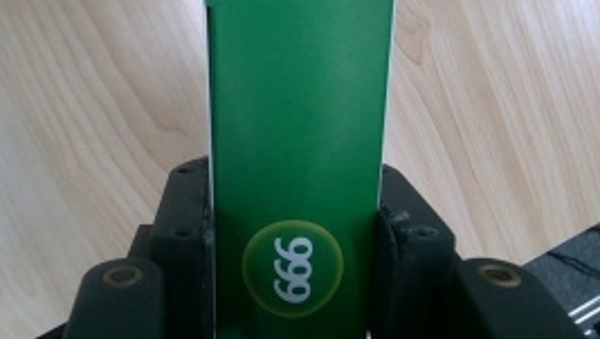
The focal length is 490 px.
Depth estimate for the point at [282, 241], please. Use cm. About 8.5 centimeters.
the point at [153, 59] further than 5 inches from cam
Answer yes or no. Yes.
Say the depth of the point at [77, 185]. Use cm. About 28.6 centimeters.
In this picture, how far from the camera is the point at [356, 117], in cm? About 8.2 centimeters.
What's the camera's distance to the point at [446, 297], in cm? About 7.8 centimeters.
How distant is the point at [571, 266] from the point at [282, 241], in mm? About 1247 millimeters.
